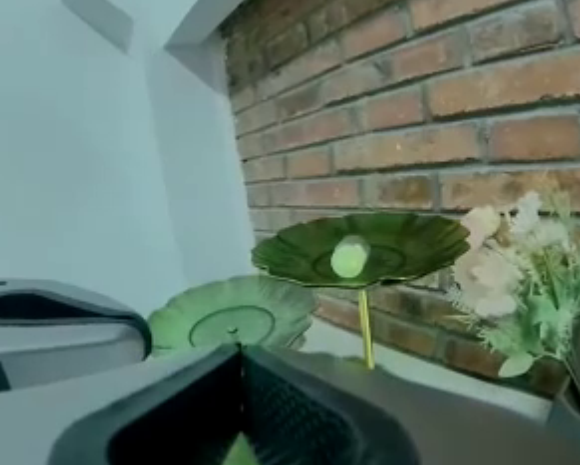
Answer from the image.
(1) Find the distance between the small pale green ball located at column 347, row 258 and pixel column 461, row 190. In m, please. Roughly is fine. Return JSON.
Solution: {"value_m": 0.24}
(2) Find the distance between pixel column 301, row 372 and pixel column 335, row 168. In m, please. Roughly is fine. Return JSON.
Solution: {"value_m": 0.45}
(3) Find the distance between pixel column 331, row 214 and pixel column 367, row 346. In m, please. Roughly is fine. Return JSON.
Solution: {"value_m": 0.30}
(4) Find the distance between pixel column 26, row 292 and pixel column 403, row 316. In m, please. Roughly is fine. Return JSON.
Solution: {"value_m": 0.49}
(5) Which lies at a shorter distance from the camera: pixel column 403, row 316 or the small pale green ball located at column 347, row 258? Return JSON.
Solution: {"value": "small pale green ball located at column 347, row 258"}
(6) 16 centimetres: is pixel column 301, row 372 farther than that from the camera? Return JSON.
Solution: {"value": false}
